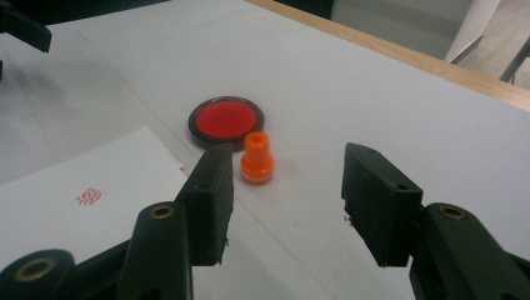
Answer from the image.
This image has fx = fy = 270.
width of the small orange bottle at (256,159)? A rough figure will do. 2 centimeters
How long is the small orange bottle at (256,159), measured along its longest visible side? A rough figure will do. 4 centimeters
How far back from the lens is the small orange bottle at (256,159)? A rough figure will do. 20 centimeters
